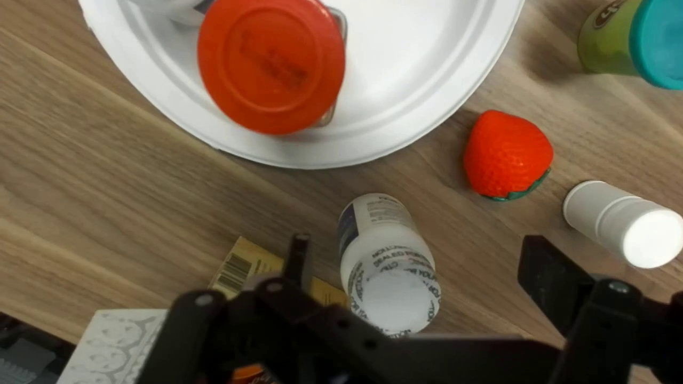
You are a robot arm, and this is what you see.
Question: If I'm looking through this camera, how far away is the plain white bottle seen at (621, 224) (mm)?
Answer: The plain white bottle seen at (621, 224) lies at roughly 199 millimeters from the camera.

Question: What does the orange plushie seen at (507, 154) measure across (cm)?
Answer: The orange plushie seen at (507, 154) is roughly 4 centimeters across.

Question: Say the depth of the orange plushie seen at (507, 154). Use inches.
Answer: The orange plushie seen at (507, 154) appears at a camera distance of 8 inches.

